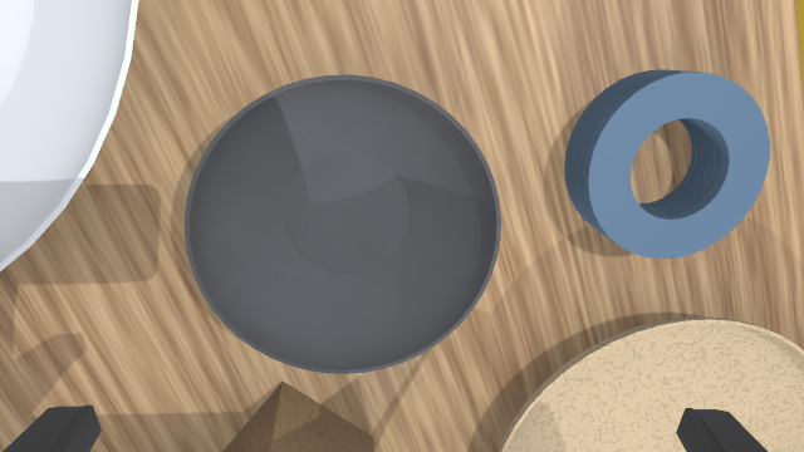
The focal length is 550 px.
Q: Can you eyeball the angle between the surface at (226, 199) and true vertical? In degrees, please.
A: Roughly 48 deg.
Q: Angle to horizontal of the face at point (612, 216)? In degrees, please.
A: Roughly 0 deg.
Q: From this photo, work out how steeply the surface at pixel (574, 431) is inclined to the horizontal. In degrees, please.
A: Roughly 0 deg.
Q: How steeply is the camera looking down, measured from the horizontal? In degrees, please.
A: Roughly 71 deg.
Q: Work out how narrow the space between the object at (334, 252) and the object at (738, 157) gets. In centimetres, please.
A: Roughly 3.0 cm.
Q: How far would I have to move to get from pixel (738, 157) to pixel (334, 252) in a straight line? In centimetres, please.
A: Roughly 13.1 cm.
